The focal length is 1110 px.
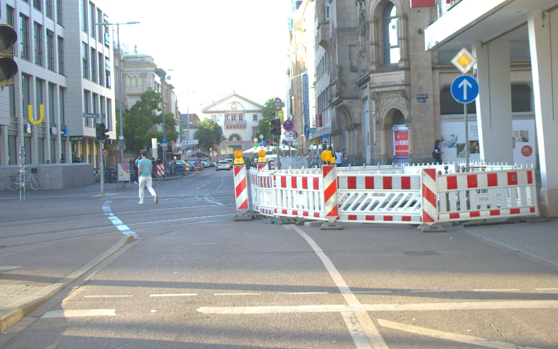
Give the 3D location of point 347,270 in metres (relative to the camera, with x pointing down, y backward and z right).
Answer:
(1.21, -14.12, 0.87)

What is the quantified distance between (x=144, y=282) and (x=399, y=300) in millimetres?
3351

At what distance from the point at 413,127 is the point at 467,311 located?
1671 inches

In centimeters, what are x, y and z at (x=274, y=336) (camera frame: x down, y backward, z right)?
(133, -915, -4)

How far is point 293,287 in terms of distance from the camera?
12.4m

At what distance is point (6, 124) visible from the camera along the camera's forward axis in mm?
68923

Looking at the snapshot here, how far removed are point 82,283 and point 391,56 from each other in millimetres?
40766

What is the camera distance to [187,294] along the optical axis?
476 inches

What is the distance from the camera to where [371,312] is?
10.4m

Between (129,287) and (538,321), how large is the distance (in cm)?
490

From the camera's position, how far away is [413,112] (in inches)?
2030

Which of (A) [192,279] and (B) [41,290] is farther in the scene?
(A) [192,279]

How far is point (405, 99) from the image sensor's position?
170ft

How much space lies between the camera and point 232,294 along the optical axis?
11.8 m

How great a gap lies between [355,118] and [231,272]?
5435 cm

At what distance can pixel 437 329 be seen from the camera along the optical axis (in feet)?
31.4

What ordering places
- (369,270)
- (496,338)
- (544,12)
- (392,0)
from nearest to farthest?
(496,338) < (369,270) < (544,12) < (392,0)

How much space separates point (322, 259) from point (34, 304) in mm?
5698

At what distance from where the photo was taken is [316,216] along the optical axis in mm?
22654

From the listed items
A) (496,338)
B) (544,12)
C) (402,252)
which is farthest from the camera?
(544,12)

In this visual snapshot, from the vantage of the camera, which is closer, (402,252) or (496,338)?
(496,338)

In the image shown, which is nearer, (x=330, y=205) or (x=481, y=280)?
(x=481, y=280)

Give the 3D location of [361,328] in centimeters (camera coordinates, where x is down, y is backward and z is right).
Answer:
(131, -951, 71)
